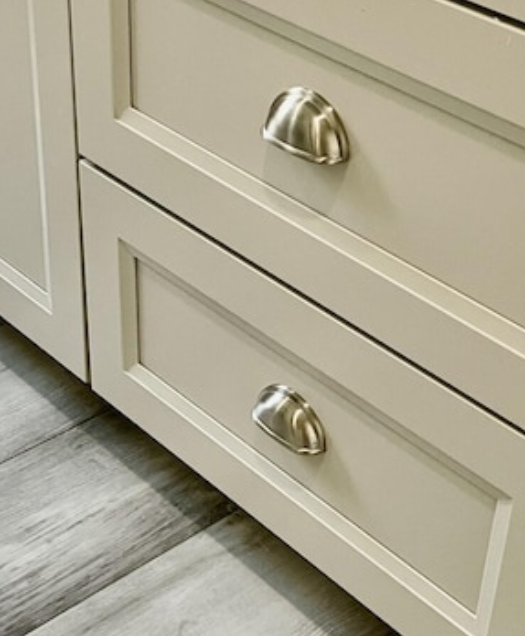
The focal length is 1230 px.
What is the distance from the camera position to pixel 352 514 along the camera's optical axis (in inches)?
40.3

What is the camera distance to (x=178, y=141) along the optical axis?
39.1 inches

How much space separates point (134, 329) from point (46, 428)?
0.25m

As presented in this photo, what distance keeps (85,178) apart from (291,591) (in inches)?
17.1

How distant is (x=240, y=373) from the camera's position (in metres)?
1.07

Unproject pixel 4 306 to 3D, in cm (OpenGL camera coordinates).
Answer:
(-28, 1, -134)

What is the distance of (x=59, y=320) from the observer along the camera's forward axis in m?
1.26

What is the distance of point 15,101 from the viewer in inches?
45.8

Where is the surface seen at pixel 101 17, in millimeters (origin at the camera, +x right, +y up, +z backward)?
(-131, 244, -984)

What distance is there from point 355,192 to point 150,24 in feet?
0.76

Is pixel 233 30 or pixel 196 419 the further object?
pixel 196 419

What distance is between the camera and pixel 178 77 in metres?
0.96

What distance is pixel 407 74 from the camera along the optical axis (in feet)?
2.52

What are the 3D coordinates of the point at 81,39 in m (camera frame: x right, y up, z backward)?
(-0.15, 0.23, -1.02)

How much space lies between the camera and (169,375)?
3.82 ft

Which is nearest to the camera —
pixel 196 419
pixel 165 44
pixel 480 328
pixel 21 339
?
pixel 480 328

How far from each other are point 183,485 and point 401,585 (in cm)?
36

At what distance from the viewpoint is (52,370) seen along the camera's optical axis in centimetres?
144

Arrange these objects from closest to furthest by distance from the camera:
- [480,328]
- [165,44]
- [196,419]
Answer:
1. [480,328]
2. [165,44]
3. [196,419]

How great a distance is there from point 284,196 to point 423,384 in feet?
0.57

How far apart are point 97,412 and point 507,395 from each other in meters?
0.67

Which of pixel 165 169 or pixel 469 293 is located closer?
pixel 469 293

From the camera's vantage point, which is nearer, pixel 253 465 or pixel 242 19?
pixel 242 19
